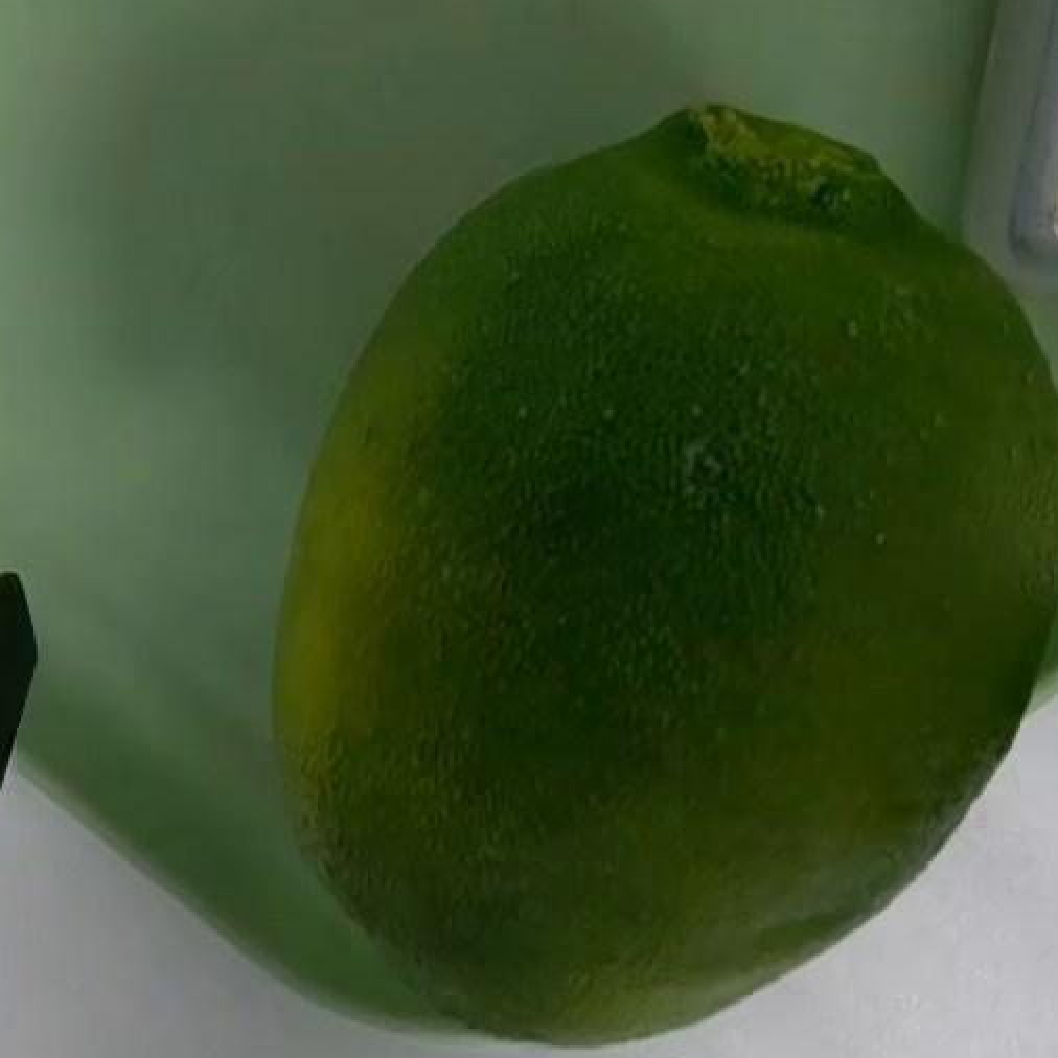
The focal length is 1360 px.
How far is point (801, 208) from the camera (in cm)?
10.0
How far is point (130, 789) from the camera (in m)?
0.174
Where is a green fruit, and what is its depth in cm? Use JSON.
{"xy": [668, 571], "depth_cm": 9.3}
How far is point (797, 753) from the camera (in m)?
0.097
